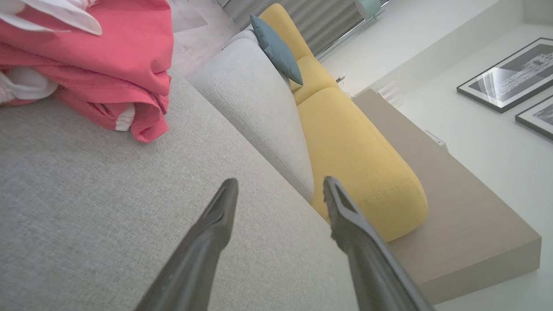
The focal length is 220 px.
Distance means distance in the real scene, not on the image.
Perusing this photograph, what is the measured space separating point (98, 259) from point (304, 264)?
0.29 meters

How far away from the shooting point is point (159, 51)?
210 millimetres

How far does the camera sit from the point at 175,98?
0.33 meters

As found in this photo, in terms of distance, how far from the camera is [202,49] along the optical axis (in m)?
1.63

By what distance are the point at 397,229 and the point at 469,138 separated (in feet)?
2.82

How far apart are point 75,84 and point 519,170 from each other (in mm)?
1510

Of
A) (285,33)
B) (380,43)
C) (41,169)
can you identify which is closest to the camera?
(41,169)

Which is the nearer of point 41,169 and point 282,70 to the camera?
point 41,169

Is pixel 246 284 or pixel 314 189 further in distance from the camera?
pixel 314 189

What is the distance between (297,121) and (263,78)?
1.132 ft

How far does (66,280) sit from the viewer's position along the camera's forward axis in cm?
12.7

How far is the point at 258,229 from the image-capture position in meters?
0.30

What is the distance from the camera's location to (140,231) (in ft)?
0.58

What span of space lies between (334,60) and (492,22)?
5.224 ft

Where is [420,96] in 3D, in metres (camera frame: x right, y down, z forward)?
(1.152, -0.470, 1.718)

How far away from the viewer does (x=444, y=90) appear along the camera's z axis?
5.271 ft

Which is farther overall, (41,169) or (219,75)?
(219,75)

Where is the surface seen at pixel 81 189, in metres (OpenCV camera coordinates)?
(-0.147, 0.025, 0.159)

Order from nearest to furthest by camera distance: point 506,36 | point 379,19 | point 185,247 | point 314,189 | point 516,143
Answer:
point 185,247
point 314,189
point 516,143
point 506,36
point 379,19

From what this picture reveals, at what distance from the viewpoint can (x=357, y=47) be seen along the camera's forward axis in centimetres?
269.9

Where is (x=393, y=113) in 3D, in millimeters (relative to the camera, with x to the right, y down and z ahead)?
(784, -279, 1445)

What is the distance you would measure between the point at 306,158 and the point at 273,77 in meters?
0.55

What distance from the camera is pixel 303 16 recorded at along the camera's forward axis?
3.30 metres
